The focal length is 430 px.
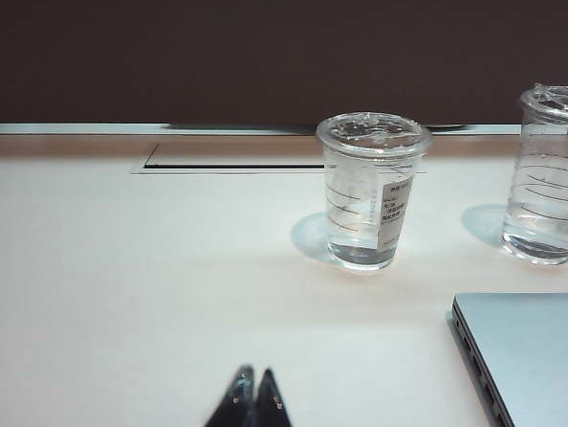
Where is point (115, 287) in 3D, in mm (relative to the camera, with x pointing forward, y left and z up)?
(377, 143, -63)

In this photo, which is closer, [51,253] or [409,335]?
[409,335]

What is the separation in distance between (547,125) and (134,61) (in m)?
0.538

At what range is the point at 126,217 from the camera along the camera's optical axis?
480mm

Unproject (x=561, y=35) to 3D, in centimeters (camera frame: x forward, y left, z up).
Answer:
(64.1, -41.9, 26.8)

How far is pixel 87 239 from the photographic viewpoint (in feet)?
1.451

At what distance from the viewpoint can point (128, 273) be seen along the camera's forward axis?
15.55 inches

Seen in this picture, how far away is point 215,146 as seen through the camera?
2.210 ft

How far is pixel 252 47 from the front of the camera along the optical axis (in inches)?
24.84

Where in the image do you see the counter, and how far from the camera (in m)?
[130, 287], 0.377 m

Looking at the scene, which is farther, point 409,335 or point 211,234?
point 211,234

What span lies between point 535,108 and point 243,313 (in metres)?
0.288

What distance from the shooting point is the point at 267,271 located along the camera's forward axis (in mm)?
397

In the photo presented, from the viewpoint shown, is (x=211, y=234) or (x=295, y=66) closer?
(x=211, y=234)

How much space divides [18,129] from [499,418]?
0.747 meters

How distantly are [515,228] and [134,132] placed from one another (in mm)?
571

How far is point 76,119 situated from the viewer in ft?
2.231

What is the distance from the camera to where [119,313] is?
1.146 ft
